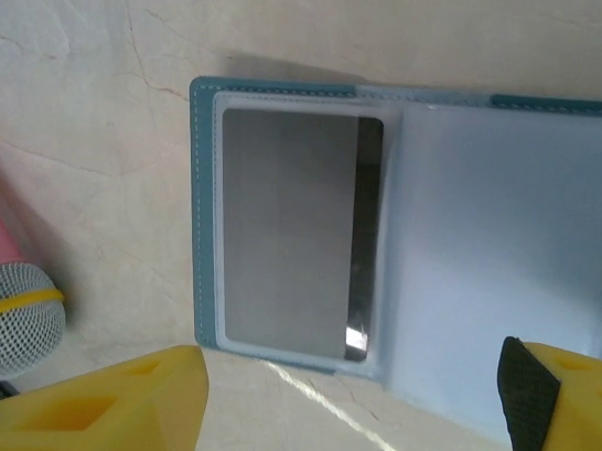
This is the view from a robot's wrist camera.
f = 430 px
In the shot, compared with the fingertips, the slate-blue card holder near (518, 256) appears higher.
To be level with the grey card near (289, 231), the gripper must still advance 0.061 metres.
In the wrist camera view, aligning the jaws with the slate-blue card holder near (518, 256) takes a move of 0.046 metres right and 0.006 metres up.
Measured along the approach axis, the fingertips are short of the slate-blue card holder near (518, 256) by 0.035 metres.
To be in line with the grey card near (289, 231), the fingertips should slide 0.022 metres left.
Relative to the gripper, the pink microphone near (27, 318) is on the left.
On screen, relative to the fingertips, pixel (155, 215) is higher.
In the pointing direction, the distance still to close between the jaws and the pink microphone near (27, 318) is 0.089 metres.
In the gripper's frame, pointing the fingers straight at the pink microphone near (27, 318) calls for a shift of 0.153 metres left and 0.065 metres down.
